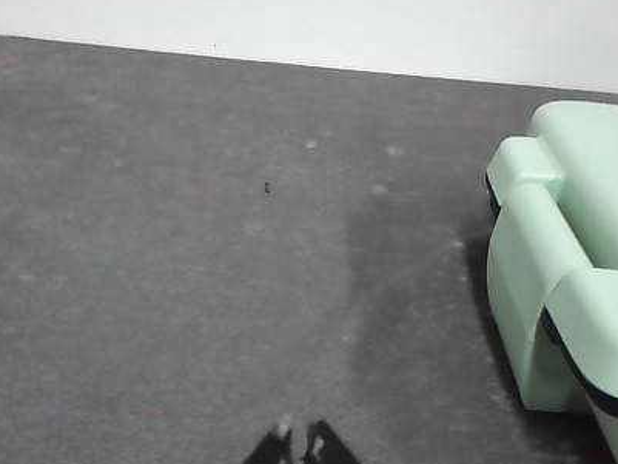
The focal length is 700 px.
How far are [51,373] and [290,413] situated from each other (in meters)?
0.102

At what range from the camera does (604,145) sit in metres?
0.330

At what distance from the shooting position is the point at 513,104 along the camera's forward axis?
644 mm

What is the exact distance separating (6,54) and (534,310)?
0.558m

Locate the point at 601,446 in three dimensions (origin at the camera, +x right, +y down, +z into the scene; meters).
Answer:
(0.119, 0.087, 0.282)

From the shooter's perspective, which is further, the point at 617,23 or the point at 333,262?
the point at 617,23

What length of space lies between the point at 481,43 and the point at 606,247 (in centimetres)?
47.3

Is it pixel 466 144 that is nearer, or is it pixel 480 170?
pixel 480 170

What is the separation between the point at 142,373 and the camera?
0.969ft

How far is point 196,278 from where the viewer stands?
14.22 inches

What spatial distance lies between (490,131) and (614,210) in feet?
1.027

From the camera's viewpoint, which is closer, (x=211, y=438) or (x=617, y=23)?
(x=211, y=438)

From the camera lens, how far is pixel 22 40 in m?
0.689

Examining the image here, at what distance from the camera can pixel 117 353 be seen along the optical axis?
30.5cm

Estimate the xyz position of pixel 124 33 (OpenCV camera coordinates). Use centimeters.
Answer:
(-17.6, -18.9, 68.2)

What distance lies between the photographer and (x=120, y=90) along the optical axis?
59.3cm

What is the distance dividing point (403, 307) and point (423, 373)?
50mm

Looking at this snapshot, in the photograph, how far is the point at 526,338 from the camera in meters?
0.283

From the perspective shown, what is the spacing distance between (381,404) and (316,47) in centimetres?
47.6

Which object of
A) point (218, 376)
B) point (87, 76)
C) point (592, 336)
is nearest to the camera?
point (592, 336)

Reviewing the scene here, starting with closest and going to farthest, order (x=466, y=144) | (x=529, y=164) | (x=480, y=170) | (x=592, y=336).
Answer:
1. (x=592, y=336)
2. (x=529, y=164)
3. (x=480, y=170)
4. (x=466, y=144)

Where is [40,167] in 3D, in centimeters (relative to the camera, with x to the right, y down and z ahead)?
(-17.3, -4.1, 45.4)

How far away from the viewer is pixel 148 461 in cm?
25.5
